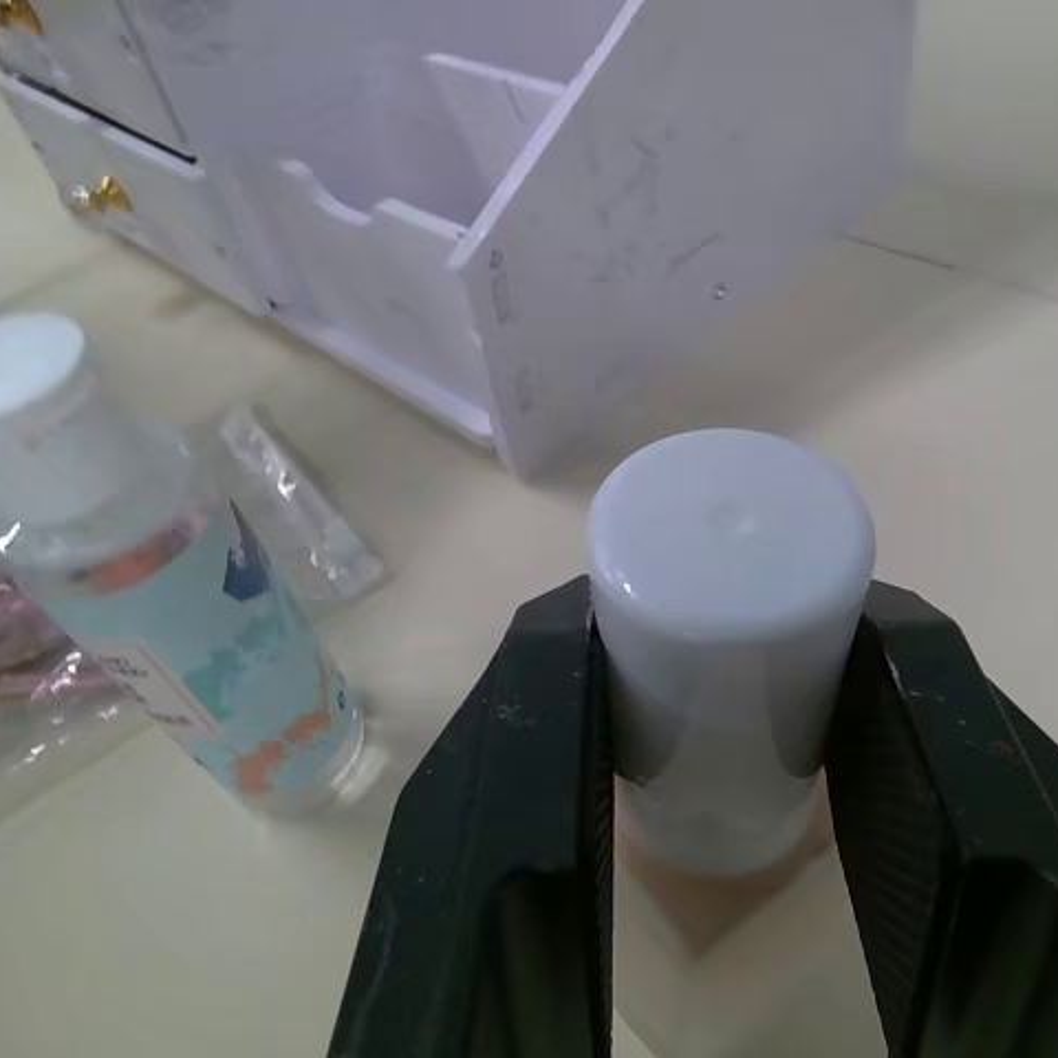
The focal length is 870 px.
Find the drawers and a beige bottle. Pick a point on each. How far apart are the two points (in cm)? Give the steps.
Drawers: at (82, 135), depth ≈ 27.4 cm
Beige bottle: at (732, 640), depth ≈ 6.9 cm
Offset across the image ≈ 22.9 cm
Depth offset = 27.4 - 6.9 = 20.5 cm
Distance = sqrt(offset across the image^2 + depth offset^2) = sqrt(22.9^2 + 20.5^2) = 30.7 cm
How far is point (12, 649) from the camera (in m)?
0.184
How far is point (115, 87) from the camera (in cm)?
24.3
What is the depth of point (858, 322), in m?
0.232
